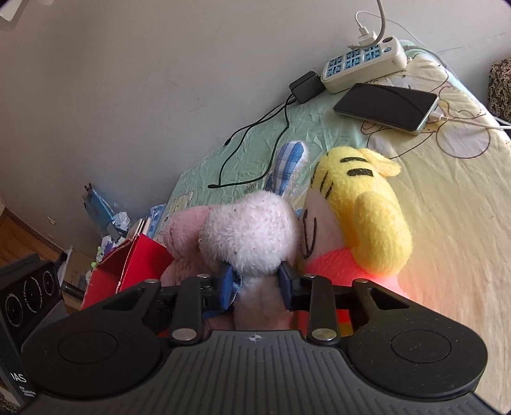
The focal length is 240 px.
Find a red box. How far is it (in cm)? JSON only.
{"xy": [141, 258], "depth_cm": 26.8}
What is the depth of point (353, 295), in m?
0.082
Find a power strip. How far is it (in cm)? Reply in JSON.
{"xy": [361, 65], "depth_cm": 31.9}
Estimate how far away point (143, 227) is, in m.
0.777
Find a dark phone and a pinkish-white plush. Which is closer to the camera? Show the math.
Dark phone: at (401, 108), depth ≈ 24.2 cm
Pinkish-white plush: at (252, 234), depth ≈ 12.5 cm
Compare the depths: 12.5 < 24.2
Closer to the camera: pinkish-white plush
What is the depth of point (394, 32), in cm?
30.7
